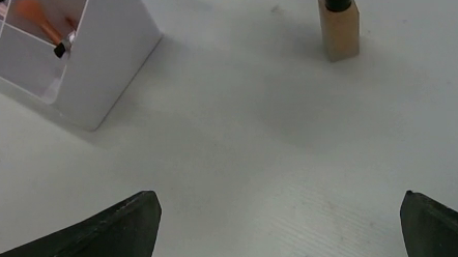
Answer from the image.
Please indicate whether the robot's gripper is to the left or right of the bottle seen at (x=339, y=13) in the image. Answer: left
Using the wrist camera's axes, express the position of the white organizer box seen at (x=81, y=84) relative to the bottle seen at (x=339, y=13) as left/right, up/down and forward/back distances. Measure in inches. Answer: left by 9.6, down by 2.3, forward by 1.2
